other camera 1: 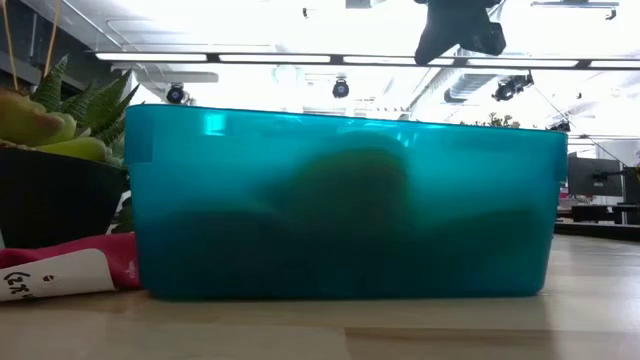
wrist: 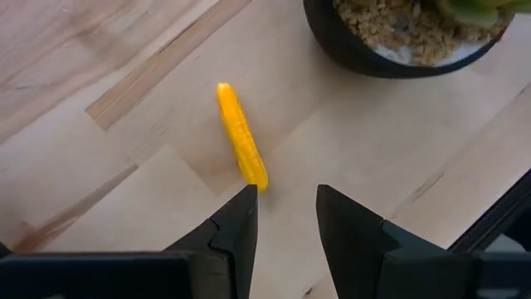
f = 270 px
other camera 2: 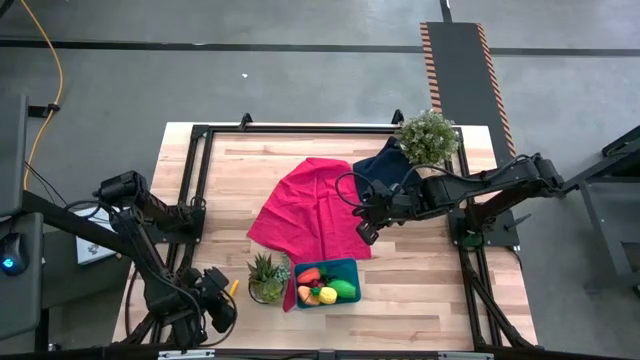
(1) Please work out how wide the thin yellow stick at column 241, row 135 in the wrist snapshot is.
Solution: Probably around 0.014 m.
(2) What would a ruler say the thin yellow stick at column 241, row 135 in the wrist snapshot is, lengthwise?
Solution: That's around 0.068 m.
